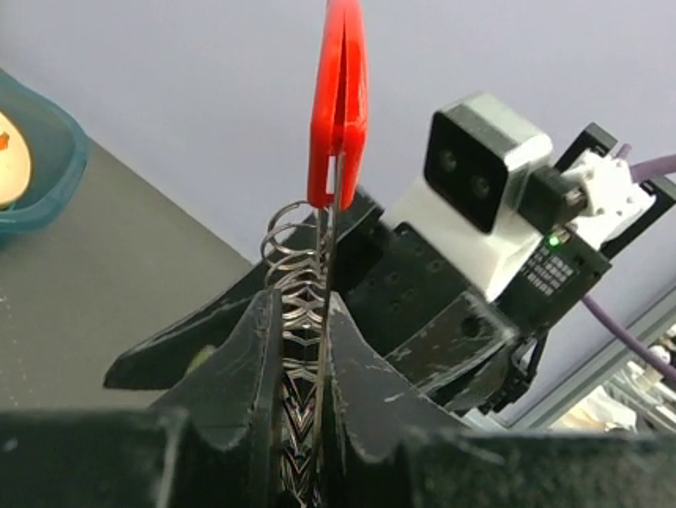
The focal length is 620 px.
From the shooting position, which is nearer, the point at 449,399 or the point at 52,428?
the point at 52,428

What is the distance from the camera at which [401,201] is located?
10.39 inches

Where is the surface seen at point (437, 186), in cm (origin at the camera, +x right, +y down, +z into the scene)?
(4.0, -2.7, 25.3)

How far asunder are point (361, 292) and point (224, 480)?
0.207m

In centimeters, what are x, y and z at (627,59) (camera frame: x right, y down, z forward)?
(32.2, -21.7, 69.4)

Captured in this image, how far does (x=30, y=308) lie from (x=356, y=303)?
43.2 cm

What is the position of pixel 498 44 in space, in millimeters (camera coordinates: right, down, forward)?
(187, -244, 720)

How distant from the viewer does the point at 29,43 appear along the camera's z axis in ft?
2.861

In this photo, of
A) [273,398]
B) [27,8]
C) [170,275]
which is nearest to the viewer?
[273,398]

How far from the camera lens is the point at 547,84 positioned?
0.723 metres

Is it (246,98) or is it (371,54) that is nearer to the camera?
(371,54)

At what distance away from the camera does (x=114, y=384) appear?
0.211 m

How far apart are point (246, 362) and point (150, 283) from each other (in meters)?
0.629

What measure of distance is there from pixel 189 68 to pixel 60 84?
0.219m

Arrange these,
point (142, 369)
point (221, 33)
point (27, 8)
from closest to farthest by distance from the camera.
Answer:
point (142, 369) < point (221, 33) < point (27, 8)

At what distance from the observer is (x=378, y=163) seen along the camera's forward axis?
0.807 m

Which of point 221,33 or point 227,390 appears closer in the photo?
point 227,390

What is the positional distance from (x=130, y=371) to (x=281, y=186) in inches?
25.78

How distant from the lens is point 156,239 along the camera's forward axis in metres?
0.760

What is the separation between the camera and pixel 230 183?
0.869 m

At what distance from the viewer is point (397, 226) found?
10.19 inches

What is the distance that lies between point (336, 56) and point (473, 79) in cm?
66.3

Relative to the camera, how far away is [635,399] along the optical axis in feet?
4.158
